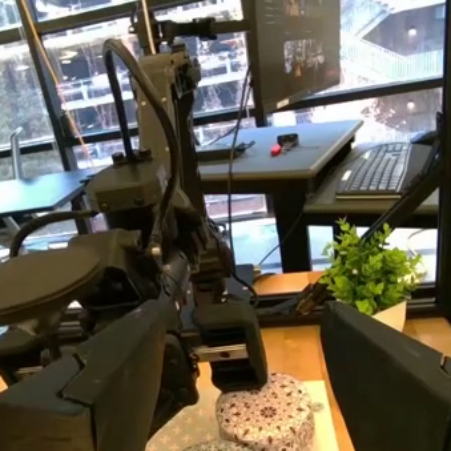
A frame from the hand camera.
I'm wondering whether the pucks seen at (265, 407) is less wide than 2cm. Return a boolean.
false
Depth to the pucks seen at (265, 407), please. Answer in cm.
28.0cm
